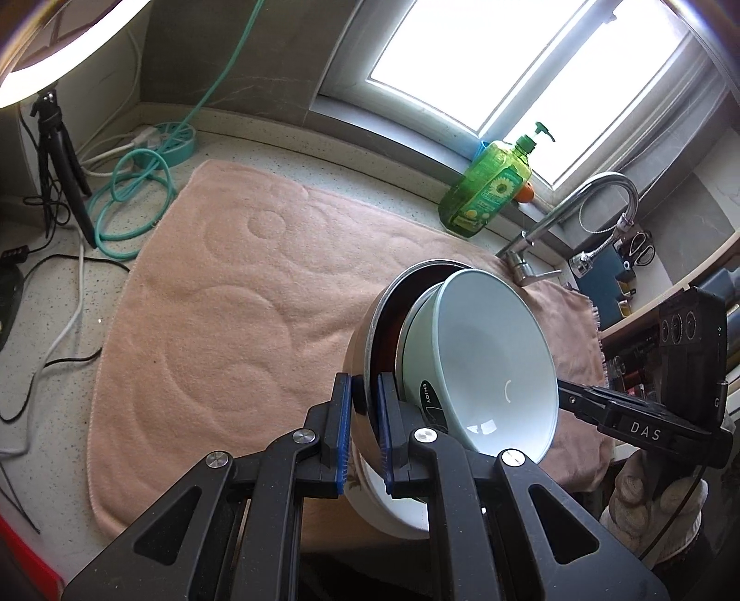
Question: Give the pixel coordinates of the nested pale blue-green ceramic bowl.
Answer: 490,365

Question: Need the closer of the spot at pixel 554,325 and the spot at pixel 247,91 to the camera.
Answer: The spot at pixel 247,91.

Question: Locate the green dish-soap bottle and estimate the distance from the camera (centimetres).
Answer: 486,190, 43.8 cm

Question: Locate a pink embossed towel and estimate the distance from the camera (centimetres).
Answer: 241,296, 25.7 cm

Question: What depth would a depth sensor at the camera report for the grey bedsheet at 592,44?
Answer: Not in view.

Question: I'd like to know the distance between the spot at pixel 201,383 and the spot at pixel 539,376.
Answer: 25.9 cm.

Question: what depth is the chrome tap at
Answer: 37.8 cm.

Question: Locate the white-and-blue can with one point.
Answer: Not in the image.

